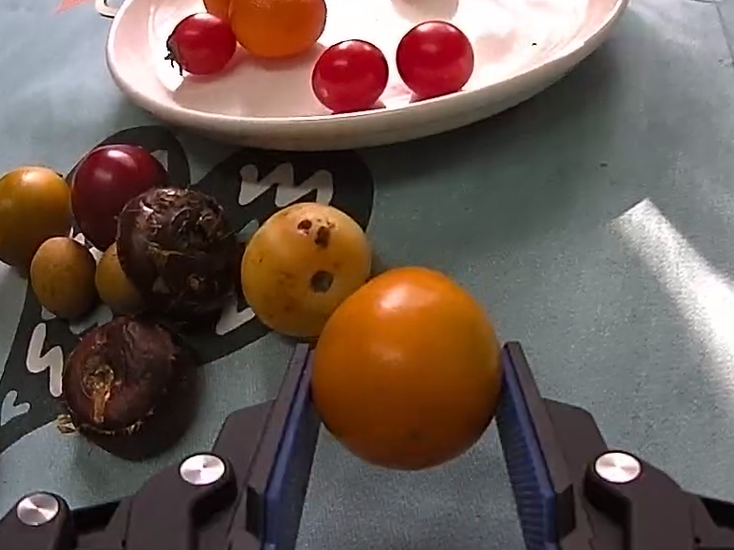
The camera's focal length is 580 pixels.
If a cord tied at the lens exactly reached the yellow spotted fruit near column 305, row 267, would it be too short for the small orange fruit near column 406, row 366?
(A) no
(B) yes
A
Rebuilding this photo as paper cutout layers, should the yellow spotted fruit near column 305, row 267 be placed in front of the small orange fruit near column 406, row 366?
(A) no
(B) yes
A
